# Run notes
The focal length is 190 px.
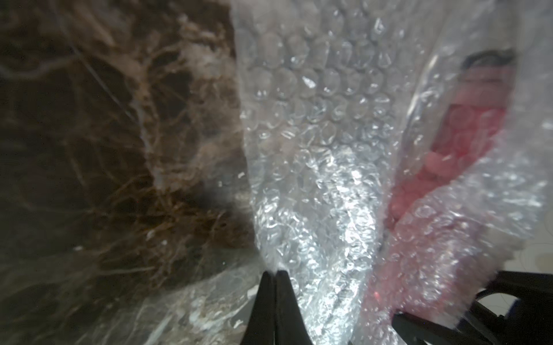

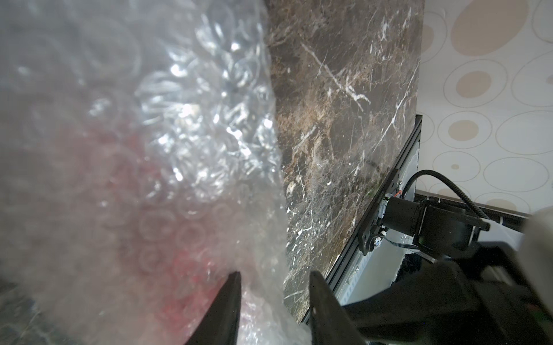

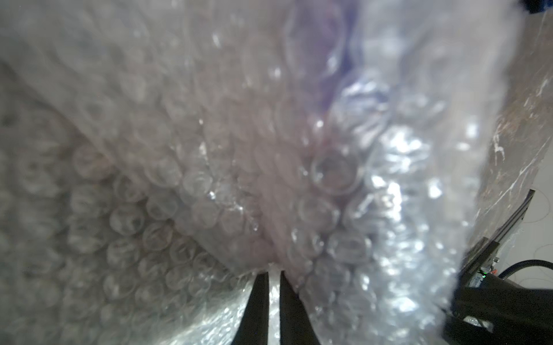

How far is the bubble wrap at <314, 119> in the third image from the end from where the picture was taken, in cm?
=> ~8.7 centimetres
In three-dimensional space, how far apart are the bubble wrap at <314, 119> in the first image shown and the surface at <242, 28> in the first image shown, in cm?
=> ~4.3 centimetres
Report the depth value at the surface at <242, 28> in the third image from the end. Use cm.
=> ~6.4 centimetres
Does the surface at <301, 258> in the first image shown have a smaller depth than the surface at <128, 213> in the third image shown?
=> No
